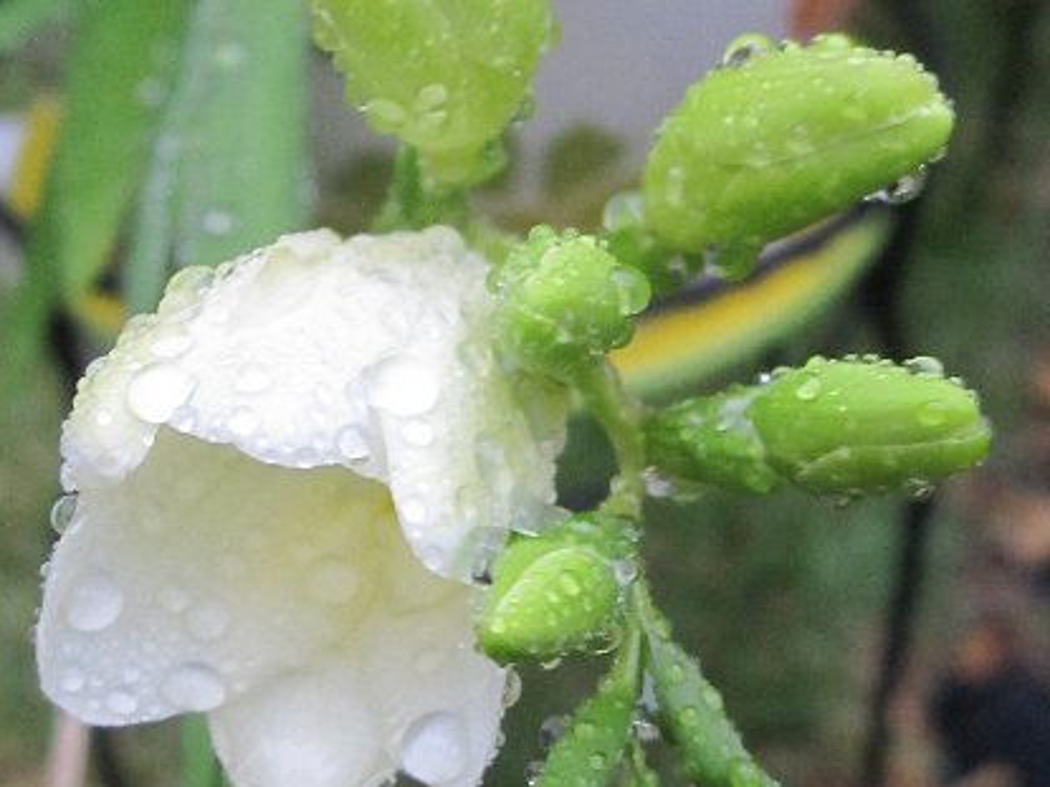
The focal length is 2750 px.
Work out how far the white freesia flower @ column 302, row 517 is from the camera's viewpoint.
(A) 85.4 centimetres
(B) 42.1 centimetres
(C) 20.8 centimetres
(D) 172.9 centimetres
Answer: C
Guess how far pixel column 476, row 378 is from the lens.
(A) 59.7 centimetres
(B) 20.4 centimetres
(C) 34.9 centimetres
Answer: B
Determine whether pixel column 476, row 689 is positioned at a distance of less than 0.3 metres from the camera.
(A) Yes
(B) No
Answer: A
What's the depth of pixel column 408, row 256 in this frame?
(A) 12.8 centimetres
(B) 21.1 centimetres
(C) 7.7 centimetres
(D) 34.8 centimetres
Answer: B
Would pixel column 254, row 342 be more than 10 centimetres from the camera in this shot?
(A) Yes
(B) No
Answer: A
